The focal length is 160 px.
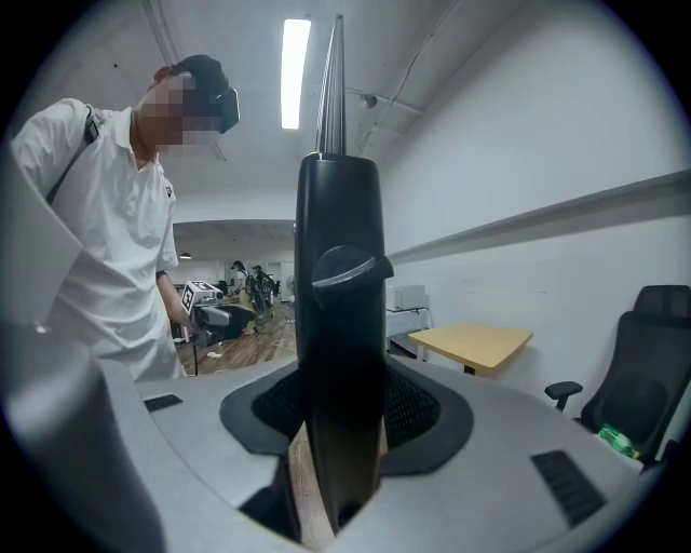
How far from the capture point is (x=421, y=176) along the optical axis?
1.667 meters

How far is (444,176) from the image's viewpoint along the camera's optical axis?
53.11 inches

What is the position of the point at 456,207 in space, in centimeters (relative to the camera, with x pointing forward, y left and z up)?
(128.1, -101.0, 62.1)

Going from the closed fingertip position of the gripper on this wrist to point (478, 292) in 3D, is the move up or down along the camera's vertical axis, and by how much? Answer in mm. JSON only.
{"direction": "down", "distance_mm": 93}

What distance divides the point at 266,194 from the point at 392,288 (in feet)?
8.859

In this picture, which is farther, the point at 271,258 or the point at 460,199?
the point at 271,258

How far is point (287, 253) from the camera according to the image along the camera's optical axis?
4.851 metres

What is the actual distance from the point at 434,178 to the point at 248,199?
2929 millimetres

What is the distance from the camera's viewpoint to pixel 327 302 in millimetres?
73

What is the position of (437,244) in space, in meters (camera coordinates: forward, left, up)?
(1.630, -0.992, 0.332)

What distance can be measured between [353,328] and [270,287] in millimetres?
4467

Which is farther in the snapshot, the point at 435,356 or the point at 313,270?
the point at 435,356

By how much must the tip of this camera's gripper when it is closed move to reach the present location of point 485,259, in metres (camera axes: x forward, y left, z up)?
(0.993, -1.142, 0.179)

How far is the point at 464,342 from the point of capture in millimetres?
799

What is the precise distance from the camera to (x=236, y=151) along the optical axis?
2126mm

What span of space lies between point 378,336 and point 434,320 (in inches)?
76.96

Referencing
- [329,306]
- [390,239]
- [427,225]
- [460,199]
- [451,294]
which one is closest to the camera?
[329,306]

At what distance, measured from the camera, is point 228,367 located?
1638 mm

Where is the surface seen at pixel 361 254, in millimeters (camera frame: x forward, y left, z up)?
(77, -7, 10)

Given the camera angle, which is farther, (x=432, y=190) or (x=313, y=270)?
(x=432, y=190)

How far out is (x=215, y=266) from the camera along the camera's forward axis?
13.992ft

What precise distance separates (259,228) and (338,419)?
543.1 centimetres

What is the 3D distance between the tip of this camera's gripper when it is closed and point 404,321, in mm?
1701

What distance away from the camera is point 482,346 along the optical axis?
70.1 cm

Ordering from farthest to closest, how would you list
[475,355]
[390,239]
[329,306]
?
[390,239] > [475,355] > [329,306]

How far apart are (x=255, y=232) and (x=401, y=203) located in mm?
4297

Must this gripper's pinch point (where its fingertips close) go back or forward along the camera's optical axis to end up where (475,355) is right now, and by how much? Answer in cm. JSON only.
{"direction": "forward", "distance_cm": 50.8}
